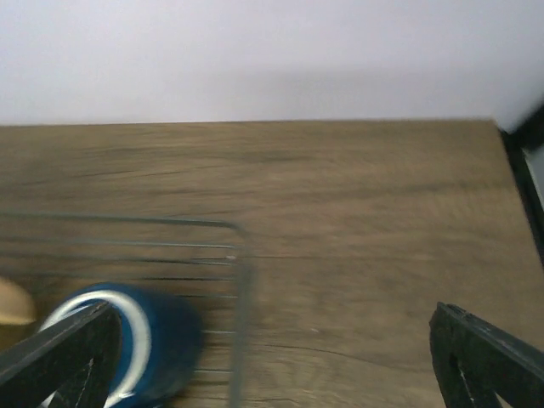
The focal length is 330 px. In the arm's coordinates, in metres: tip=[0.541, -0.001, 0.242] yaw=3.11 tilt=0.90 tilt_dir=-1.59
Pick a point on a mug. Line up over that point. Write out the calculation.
Mug: at (161, 325)
Going straight down, the gripper lands at: (281, 354)
Error right in the picture ≈ -0.077 m
Error up in the picture ≈ 0.014 m
Picture right, in the arm's axes = (cos(yaw), sin(yaw)) = (cos(3.11), sin(3.11)) = (-1.000, 0.032)
Picture up, in the arm's axes = (-sin(yaw), cos(yaw)) = (-0.032, -1.000)
Move = error right * picture right + error up * picture up = -0.077 * (-1.000, 0.032) + 0.014 * (-0.032, -1.000) = (0.077, -0.016) m
Goal = tip + move = (0.541, -0.001) + (0.077, -0.016) = (0.618, -0.017) m
Length of the move = sqrt(0.077^2 + (-0.016)^2) = 0.079 m
Lined up to begin with (within 0.02 m)? 0.079 >= 0.02, so no
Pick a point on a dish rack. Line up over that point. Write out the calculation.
Dish rack: at (55, 254)
Going straight down, the gripper lands at: (281, 354)
Error right in the picture ≈ -0.232 m
Error up in the picture ≈ 0.093 m
Picture right, in the arm's axes = (cos(yaw), sin(yaw)) = (cos(3.11), sin(3.11)) = (-1.000, 0.032)
Picture up, in the arm's axes = (-sin(yaw), cos(yaw)) = (-0.032, -1.000)
Move = error right * picture right + error up * picture up = -0.232 * (-1.000, 0.032) + 0.093 * (-0.032, -1.000) = (0.229, -0.100) m
Goal = tip + move = (0.541, -0.001) + (0.229, -0.100) = (0.770, -0.101) m
Length of the move = sqrt(0.229^2 + (-0.100)^2) = 0.250 m
Lined up to begin with (within 0.02 m)? 0.250 >= 0.02, so no
